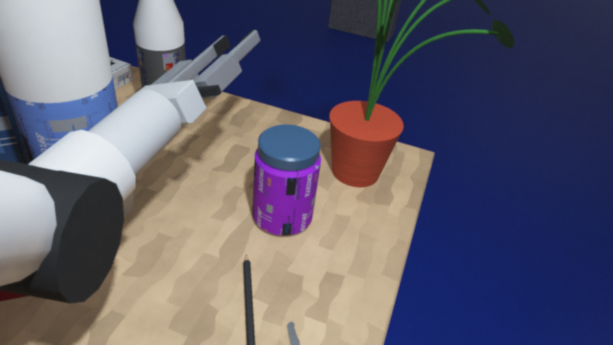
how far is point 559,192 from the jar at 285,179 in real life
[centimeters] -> 150.4 cm
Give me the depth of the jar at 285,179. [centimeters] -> 45.0 cm
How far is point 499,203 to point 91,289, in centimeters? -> 147.5 cm
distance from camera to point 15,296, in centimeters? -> 41.2 cm
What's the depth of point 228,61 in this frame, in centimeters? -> 44.6 cm
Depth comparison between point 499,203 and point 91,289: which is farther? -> point 499,203
